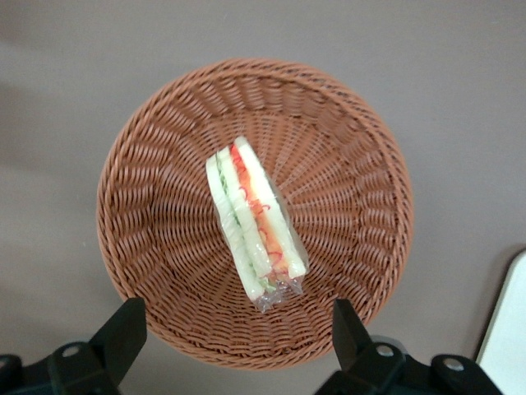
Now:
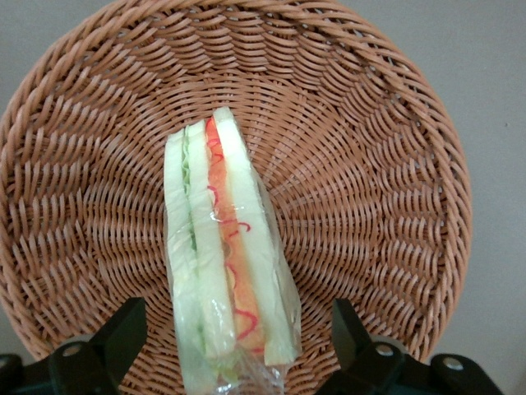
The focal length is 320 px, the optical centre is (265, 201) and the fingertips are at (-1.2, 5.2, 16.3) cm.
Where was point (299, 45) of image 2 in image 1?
[284, 91]
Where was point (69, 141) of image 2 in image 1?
[141, 173]
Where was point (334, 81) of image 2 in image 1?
[310, 109]
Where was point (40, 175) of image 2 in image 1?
[127, 197]
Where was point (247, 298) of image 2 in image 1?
[274, 244]
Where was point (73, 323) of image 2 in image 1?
[157, 295]
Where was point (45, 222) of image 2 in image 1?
[132, 229]
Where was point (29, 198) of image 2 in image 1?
[122, 213]
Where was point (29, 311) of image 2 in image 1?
[131, 287]
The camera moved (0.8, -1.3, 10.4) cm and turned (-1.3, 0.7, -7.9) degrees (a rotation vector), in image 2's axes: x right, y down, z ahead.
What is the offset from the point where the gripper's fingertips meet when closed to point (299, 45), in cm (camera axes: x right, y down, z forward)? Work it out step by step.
Same point in image 1: (284, 91)
Lens distortion: small
Corrected for the turn = (284, 91) rotated by (1.3, -0.7, 7.9) degrees = (296, 86)
Disparity in y = 86 - 45 = 41 px
Pixels from centre = 86 - 201 = -115 px
Depth = (focal length × move down - pixels from centre × move ahead) / disparity = (320 × (-1.3) - (-115) × 10.4) / 41 = (-416 - (-1196)) / 41 = 780 / 41 = 19.0 cm
Right of the camera = (x - centre x) × depth / focal length = (299 - 265) × 19.0 / 320 = 2.0 cm
Down from the camera = (y - centre y) × depth / focal length = (45 - 201) × 19.0 / 320 = -9.3 cm
From the fingertips = (right, down, depth) - fingertips = (2.0, -9.3, 19.0) - (-1.2, 5.2, 16.3) = (3.2, -14.5, 2.7) cm
Would closing now pinch that exact spot? no
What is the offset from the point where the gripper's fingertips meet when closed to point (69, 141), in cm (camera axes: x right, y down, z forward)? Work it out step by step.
Same point in image 1: (141, 173)
Lens distortion: small
Corrected for the turn = (141, 173) rotated by (1.3, -0.7, 7.9) degrees = (142, 148)
Disparity in x = 142 - 69 = 73 px
Pixels from centre = 142 - 265 = -123 px
Depth = (focal length × move right - pixels from centre × move ahead) / disparity = (320 × 0.8 - (-123) × 10.4) / 73 = (256 - (-1279.2)) / 73 = 1535.2 / 73 = 21.0 cm
Right of the camera = (x - centre x) × depth / focal length = (69 - 265) × 21.0 / 320 = -12.9 cm
Down from the camera = (y - centre y) × depth / focal length = (141 - 201) × 21.0 / 320 = -3.9 cm
From the fingertips = (right, down, depth) - fingertips = (-12.9, -3.9, 21.0) - (-1.2, 5.2, 16.3) = (-11.7, -9.1, 4.7) cm
Would closing now pinch that exact spot? no
